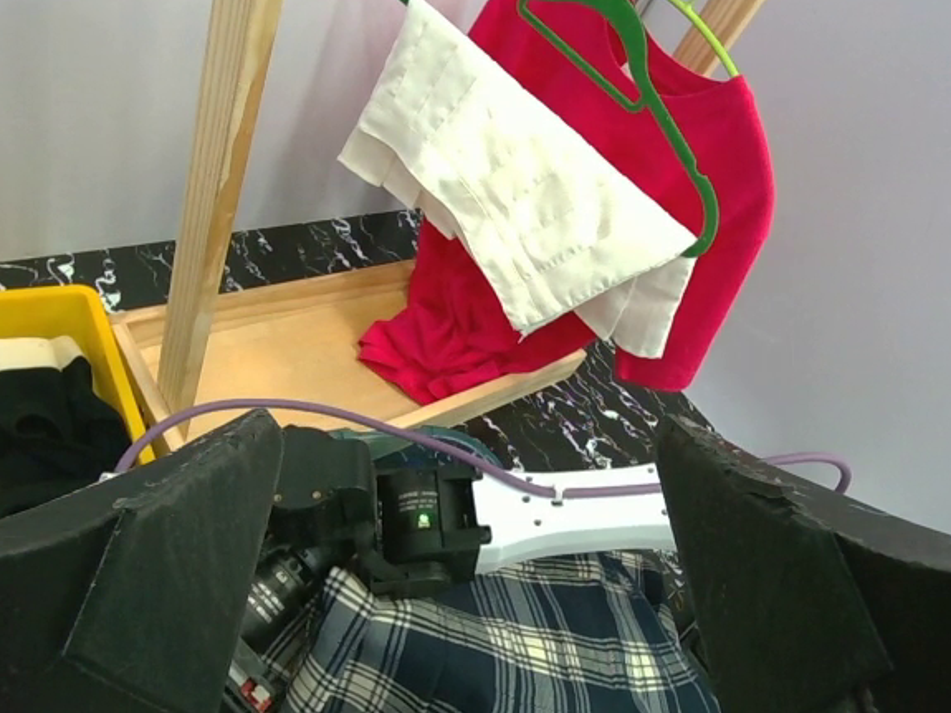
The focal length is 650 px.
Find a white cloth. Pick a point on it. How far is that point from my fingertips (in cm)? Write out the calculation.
Where the fingertips would meet: at (470, 435), depth: about 14.9 cm
White cloth: at (559, 230), depth: about 63.6 cm
Forward = object depth - fingertip depth = 63.6 - 14.9 = 48.7 cm
Right of the fingertips: about 8.2 cm
Down from the fingertips: about -13.9 cm
Total distance = sqrt(forward^2 + right^2 + down^2) = sqrt(48.7^2 + 8.2^2 + (-13.9)^2) = 51.3 cm
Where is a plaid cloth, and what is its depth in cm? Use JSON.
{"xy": [548, 650], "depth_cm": 47.2}
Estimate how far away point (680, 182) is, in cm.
64.3
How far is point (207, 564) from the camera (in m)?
0.106
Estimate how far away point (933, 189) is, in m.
0.788
